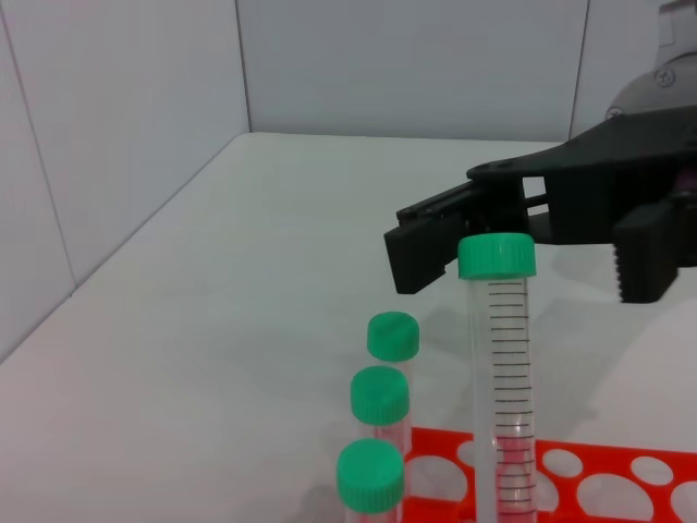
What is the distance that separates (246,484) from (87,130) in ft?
0.963

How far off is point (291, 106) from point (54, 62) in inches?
14.33

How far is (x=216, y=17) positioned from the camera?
0.680m

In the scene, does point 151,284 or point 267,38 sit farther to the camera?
point 267,38

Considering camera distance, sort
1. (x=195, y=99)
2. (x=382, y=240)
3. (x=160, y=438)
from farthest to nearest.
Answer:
(x=195, y=99)
(x=382, y=240)
(x=160, y=438)

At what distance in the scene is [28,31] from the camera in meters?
0.417

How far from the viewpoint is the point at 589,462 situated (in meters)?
0.285

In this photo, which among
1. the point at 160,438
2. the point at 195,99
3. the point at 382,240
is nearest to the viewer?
the point at 160,438

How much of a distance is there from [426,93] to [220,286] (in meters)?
0.375

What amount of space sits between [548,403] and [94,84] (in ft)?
1.253

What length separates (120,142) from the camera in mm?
532

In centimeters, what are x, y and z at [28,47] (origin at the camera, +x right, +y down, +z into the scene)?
(-19.5, -13.6, 41.8)

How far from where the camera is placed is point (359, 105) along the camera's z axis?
2.511 feet

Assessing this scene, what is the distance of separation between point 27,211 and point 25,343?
86 mm

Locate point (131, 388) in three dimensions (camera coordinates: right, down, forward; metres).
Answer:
(-0.125, 0.074, 0.399)

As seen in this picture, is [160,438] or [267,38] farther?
[267,38]

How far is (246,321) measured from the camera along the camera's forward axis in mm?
456

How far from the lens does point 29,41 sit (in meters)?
0.419

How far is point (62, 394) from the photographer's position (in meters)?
0.395

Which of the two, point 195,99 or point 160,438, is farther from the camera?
point 195,99

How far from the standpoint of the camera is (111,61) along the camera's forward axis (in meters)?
0.509

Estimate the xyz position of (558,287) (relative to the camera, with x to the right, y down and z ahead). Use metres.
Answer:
(0.158, 0.016, 0.484)

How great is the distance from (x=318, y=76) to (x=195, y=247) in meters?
0.306
